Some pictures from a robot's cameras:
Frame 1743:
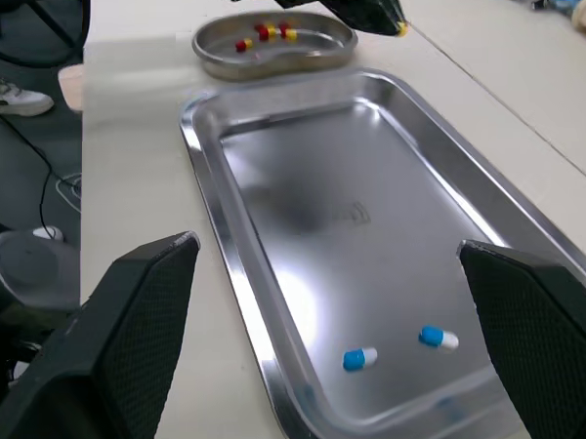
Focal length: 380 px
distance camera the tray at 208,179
25.9 centimeters
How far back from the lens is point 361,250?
25.5 centimeters
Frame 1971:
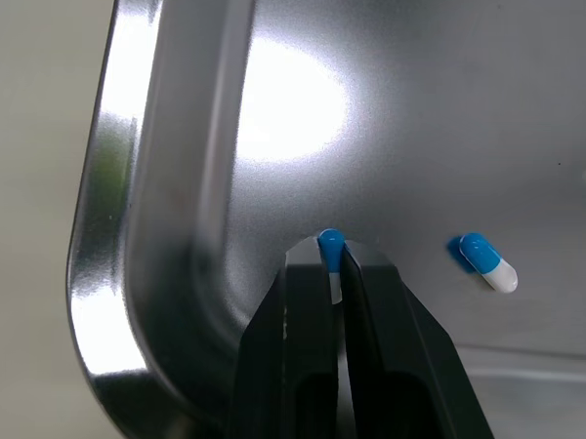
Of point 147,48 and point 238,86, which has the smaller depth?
Point 147,48
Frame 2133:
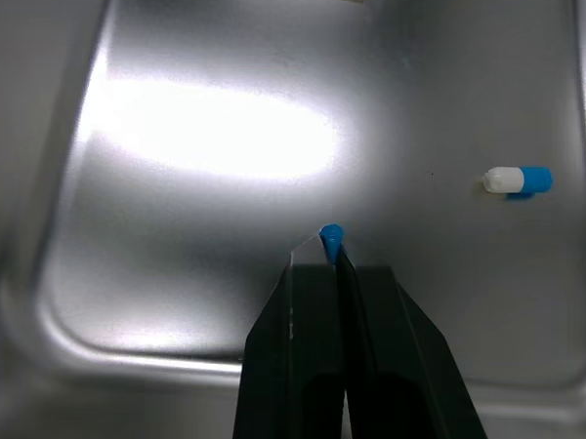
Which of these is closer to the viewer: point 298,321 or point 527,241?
Point 298,321
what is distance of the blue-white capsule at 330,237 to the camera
10.5 centimeters
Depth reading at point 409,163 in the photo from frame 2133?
11.6 centimeters
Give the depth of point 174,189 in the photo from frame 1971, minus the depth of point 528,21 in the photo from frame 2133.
-3.8 centimeters
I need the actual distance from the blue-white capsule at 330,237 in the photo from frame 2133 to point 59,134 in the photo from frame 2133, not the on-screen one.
8.1 centimeters
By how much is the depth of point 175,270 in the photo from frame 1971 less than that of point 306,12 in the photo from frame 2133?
3.1 centimeters
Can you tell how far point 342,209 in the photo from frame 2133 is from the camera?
11.1 centimeters
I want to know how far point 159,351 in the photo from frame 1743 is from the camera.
7.4 centimeters
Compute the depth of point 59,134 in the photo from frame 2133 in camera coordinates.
10.7 centimeters
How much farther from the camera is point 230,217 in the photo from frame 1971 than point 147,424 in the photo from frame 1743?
3.6 centimeters
